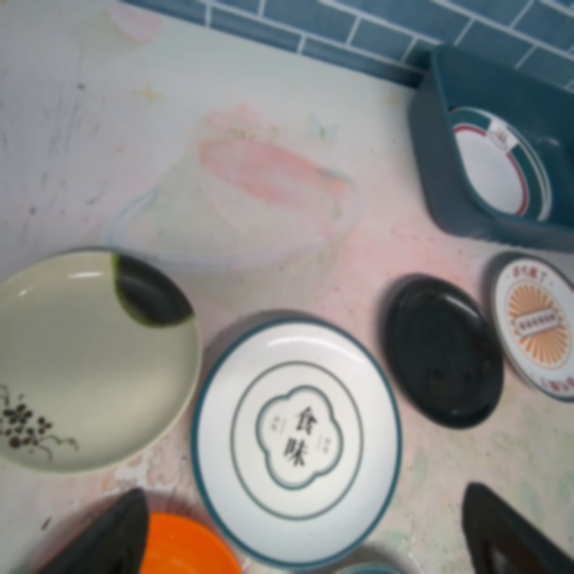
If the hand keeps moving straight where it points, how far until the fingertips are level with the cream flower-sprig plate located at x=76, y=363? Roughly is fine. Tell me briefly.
0.14 m more.
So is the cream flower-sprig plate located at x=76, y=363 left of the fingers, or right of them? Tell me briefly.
Left, that's it.
